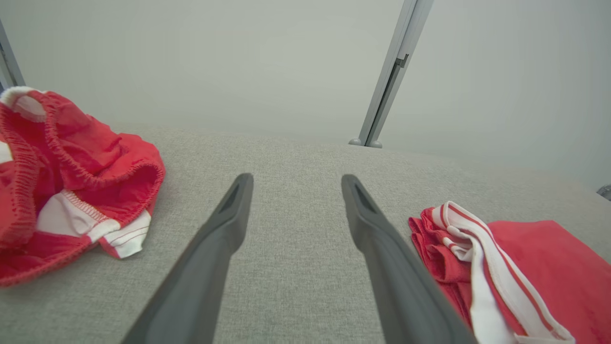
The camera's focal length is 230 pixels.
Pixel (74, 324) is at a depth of 14.5 centimetres.
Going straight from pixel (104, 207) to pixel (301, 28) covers 53.9 centimetres.
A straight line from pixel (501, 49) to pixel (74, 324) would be 91.5 centimetres long.
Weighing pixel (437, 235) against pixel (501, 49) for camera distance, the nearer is pixel (437, 235).
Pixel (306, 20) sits 54.9 centimetres from the camera.
